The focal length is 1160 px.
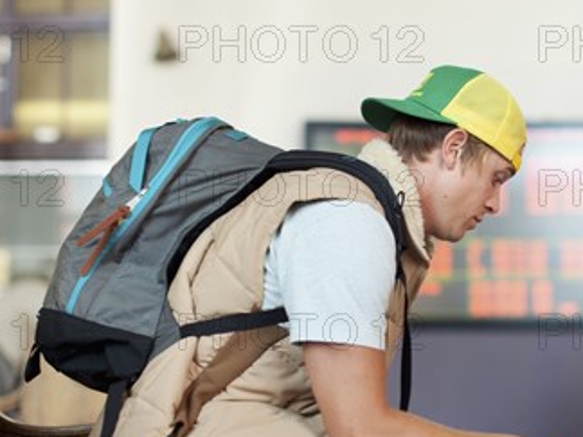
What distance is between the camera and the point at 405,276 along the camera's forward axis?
159 centimetres

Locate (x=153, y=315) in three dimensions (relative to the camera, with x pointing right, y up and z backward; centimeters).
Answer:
(-17, -12, -141)

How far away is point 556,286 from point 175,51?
2.64m

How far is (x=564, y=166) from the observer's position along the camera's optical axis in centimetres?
670

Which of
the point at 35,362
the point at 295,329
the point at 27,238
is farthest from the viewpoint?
the point at 27,238

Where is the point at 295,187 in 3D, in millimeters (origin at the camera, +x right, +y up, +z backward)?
(6, 37, -1398)

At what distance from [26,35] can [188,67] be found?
3.35 ft

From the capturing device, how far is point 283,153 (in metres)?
1.49

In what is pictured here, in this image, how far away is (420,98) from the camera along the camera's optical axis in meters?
1.62

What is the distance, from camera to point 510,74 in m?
6.88

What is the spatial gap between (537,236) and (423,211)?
5157mm

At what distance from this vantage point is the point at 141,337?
4.58ft

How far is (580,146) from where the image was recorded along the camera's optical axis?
22.1ft

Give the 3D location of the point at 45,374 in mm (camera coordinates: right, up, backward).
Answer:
(-715, -457, -3408)

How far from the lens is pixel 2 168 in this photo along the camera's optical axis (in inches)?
278

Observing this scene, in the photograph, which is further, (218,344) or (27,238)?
(27,238)

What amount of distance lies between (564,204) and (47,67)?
3217 mm

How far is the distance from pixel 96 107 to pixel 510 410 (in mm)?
3078

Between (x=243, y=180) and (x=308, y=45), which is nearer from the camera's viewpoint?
(x=243, y=180)

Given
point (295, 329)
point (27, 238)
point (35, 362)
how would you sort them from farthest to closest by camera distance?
point (27, 238)
point (35, 362)
point (295, 329)

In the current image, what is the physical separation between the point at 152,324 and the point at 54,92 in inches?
233

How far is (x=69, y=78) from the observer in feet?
23.4

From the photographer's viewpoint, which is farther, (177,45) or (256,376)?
(177,45)
